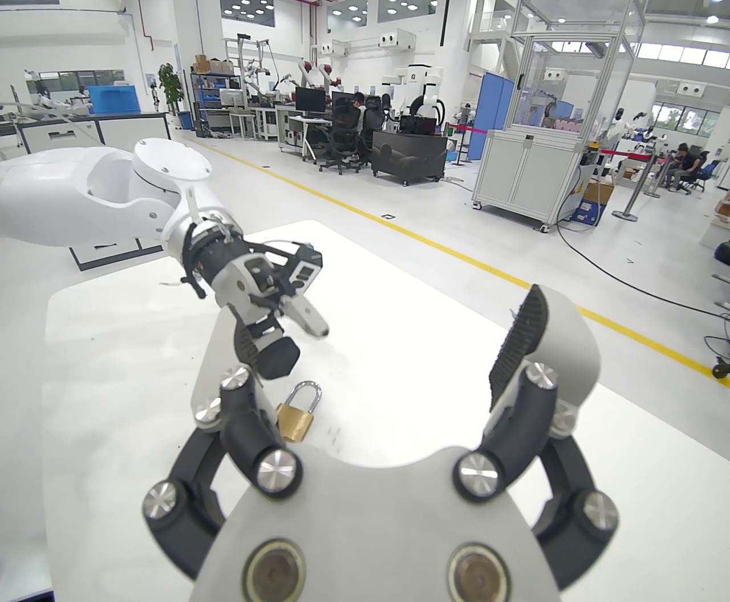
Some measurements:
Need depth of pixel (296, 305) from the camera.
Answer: 0.29 m
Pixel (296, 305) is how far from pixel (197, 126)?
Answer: 7.15 m
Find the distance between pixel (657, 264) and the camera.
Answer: 2.26 m
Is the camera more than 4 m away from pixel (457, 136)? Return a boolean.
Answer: true
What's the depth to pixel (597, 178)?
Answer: 2.80 m
